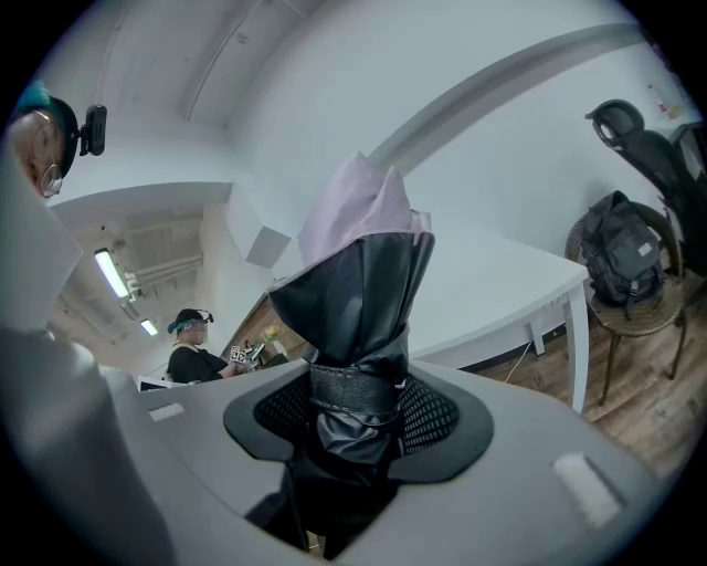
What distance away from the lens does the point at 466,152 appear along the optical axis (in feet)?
1.97

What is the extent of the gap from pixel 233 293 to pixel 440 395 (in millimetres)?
2426

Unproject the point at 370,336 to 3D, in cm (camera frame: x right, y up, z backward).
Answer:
(0.9, -3.1, -8.5)

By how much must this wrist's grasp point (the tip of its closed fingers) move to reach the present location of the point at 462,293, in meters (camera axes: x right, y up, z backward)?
(0.596, -0.025, -0.701)

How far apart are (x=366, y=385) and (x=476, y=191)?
0.95 meters

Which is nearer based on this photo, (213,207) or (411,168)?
(411,168)

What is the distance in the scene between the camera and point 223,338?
113.19 inches

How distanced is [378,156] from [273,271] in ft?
3.52

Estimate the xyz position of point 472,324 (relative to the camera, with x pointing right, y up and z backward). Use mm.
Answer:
(689, -263, -831)

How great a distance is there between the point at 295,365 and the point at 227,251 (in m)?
2.18

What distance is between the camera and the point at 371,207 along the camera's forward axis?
0.10m

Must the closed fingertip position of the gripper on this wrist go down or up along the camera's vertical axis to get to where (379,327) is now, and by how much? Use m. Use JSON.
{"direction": "up", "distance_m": 0.027}

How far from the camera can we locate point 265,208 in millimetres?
1005

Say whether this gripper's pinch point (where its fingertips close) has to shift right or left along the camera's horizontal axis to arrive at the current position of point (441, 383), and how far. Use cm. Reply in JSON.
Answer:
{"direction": "right", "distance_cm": 5.2}

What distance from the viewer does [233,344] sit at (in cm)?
283.2

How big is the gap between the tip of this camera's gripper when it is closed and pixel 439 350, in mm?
1076

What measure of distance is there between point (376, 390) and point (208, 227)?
2772mm

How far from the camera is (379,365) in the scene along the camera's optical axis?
8.5 cm

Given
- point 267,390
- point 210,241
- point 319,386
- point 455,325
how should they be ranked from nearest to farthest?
point 267,390 → point 319,386 → point 455,325 → point 210,241

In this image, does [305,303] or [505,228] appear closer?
[305,303]

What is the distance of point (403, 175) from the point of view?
780 millimetres

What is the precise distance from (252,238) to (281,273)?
0.33 m

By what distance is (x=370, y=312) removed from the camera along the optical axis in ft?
0.27

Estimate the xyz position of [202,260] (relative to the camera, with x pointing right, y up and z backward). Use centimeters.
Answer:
(-253.5, 31.6, -223.4)

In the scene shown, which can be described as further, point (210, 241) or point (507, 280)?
point (210, 241)

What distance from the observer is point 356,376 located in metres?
0.09

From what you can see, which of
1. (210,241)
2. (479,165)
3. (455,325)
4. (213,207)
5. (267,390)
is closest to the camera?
(267,390)
